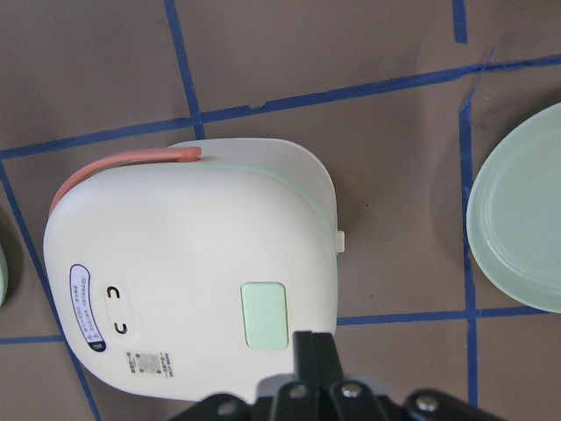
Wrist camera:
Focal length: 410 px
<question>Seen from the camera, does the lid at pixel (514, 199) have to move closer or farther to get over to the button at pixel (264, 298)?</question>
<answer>Closer.</answer>
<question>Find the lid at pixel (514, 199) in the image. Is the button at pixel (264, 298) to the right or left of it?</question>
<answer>Left.</answer>
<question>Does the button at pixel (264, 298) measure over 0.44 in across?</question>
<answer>Yep.</answer>
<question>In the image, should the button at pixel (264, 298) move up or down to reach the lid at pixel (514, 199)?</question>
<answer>Up.</answer>
